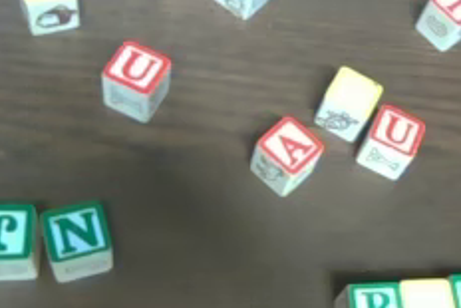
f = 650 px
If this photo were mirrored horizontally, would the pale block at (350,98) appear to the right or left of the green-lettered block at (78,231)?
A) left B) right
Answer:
A
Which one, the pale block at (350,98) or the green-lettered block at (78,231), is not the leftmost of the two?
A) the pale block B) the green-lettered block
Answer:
A
